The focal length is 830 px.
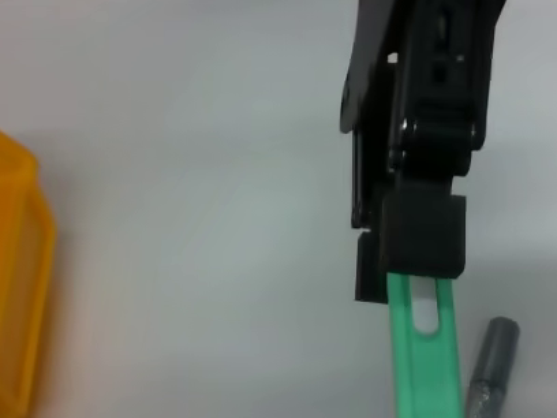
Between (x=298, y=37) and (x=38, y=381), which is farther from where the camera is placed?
(x=298, y=37)

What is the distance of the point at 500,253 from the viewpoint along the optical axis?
386 millimetres

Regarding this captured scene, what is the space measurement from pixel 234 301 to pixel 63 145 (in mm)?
168

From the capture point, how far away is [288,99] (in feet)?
1.590

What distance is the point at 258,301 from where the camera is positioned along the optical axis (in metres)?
0.390

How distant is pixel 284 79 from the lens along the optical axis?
497 millimetres

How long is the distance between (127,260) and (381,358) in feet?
0.467

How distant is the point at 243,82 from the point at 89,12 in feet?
0.492

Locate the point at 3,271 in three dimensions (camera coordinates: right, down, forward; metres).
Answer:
(-0.116, 0.026, 0.348)

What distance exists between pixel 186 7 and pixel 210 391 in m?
0.300

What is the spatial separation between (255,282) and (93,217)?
10.6 centimetres

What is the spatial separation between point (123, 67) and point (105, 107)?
0.123ft

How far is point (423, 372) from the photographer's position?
0.209m

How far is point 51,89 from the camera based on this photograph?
531 millimetres

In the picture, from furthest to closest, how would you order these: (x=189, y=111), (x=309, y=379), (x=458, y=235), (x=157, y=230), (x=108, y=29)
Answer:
(x=108, y=29)
(x=189, y=111)
(x=157, y=230)
(x=309, y=379)
(x=458, y=235)

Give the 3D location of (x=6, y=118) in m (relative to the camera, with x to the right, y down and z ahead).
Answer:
(-0.171, -0.057, 0.520)

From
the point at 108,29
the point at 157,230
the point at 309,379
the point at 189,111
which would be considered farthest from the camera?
the point at 108,29

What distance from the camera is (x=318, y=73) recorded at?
0.496 metres

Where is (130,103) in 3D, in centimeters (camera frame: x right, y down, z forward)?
(-9.1, -6.5, 50.9)

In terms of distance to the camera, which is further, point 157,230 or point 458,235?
point 157,230

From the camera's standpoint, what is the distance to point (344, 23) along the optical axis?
524 millimetres

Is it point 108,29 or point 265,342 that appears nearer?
point 265,342

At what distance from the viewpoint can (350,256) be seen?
399mm
